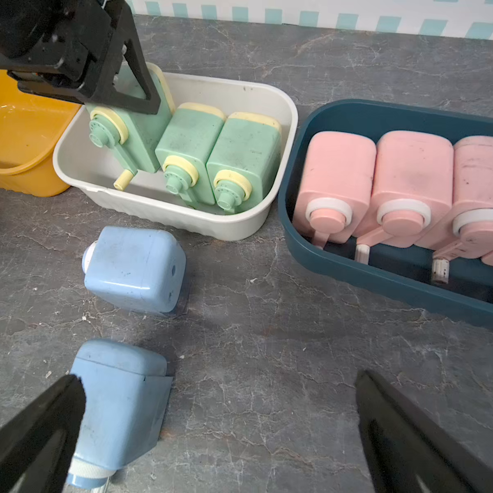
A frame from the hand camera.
(1) To push the white bin @ (86, 165) out of the shot without it ever being centred, should the camera turn right or left?
Solution: Right.
(2) Scanning sideways across the image, starting from which edge, right or left, would the white bin @ (86, 165) turn up sooner?
Solution: Left.
